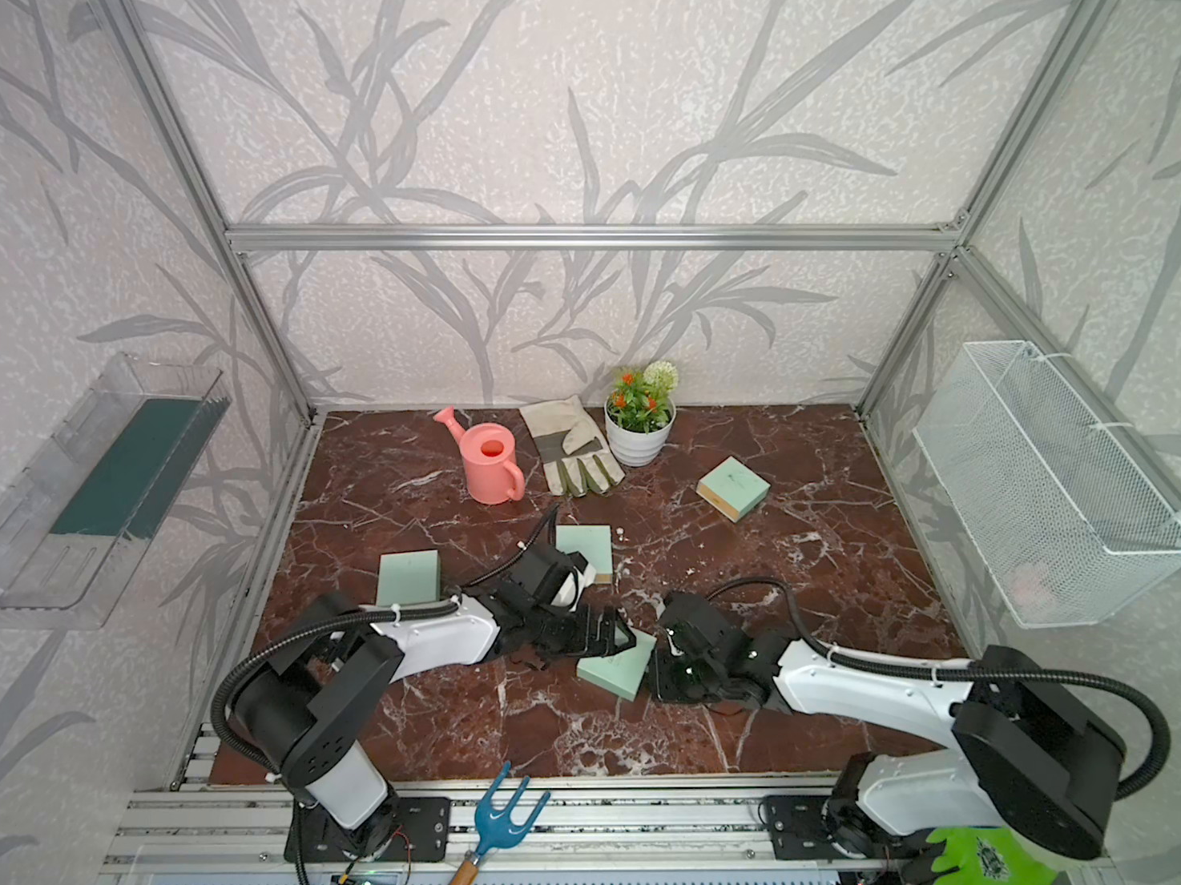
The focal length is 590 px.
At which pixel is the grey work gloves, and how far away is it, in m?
(577, 462), 1.129 m
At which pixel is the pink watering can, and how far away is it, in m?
(493, 476), 1.023 m
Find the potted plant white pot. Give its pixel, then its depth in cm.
(640, 409), 102.3 cm
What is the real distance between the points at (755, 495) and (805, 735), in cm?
40.0
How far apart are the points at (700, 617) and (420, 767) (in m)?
0.440
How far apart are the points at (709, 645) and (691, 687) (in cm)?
9.7
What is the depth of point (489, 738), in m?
0.826
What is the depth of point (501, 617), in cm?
66.4
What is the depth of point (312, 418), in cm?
125.4
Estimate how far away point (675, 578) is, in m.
0.986
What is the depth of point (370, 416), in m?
1.230
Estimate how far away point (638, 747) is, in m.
0.818
